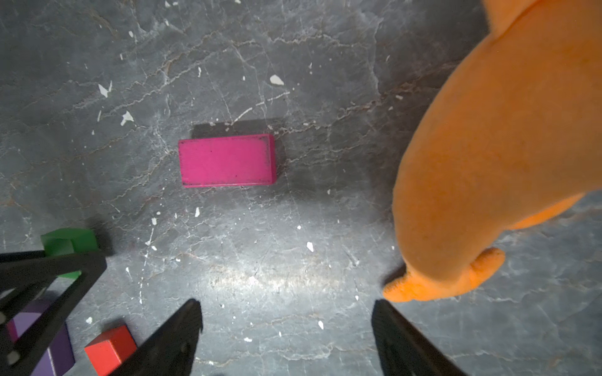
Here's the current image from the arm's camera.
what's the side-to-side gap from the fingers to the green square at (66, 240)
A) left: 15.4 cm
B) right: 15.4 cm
A) left: 15.4 cm
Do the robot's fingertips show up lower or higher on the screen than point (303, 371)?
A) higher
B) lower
A) higher
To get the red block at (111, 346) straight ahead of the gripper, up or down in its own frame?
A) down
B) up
A) down
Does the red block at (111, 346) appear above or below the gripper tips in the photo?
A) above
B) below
B) below
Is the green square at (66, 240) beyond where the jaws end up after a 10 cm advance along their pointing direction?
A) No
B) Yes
A) No
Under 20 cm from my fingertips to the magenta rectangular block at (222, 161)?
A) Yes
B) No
A) Yes
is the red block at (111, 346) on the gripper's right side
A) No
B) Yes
A) No
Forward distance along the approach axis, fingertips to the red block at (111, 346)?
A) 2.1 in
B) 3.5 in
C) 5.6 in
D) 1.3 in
D) 1.3 in
